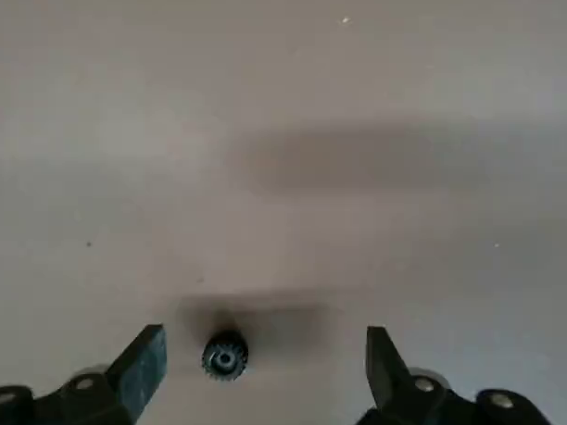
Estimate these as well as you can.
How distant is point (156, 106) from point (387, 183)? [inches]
approximately 4.4 inches
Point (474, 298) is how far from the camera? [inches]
approximately 6.9 inches
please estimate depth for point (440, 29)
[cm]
approximately 15.7 centimeters
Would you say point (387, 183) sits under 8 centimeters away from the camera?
no
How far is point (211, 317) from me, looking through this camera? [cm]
approximately 18.0 centimeters
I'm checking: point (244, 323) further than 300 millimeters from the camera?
no
